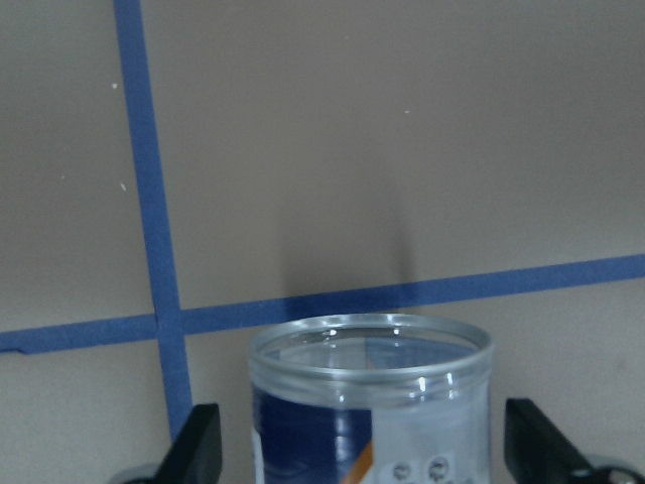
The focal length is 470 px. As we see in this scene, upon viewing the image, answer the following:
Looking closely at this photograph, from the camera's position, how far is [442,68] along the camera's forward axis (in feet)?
0.618

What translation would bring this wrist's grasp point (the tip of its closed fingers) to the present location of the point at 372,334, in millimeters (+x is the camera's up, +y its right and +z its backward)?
(22, 7, -23)

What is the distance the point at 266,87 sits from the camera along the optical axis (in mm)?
183

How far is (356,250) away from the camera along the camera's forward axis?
0.187 meters

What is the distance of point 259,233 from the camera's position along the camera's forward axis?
18.4 centimetres

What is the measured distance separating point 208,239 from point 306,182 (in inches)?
1.76

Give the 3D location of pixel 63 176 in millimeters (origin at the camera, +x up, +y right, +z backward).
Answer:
(25, -99, -178)

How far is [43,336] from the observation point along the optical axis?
178 millimetres

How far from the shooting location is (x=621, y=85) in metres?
0.194

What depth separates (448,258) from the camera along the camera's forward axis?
189 mm

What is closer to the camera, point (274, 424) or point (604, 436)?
point (274, 424)

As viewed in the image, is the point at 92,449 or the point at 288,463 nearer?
the point at 288,463

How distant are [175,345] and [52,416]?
54 millimetres

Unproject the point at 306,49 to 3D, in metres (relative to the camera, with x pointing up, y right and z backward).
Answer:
(0.076, -0.007, -0.184)

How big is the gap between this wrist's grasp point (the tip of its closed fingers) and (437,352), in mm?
41

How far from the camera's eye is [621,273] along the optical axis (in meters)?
0.195

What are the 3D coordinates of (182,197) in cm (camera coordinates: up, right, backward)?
(1.8, -5.5, -18.1)

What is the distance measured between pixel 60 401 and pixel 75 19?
146mm

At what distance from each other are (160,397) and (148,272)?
0.161 ft

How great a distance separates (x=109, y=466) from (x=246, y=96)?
0.503 ft

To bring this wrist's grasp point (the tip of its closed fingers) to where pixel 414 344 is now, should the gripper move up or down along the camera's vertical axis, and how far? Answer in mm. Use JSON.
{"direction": "up", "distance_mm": 19}

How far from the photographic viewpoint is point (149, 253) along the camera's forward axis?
0.181m

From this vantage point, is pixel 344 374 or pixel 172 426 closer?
pixel 344 374

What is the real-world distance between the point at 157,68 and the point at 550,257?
0.174 metres

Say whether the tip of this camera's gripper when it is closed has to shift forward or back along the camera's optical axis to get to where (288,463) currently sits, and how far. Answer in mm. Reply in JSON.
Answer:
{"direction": "back", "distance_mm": 41}
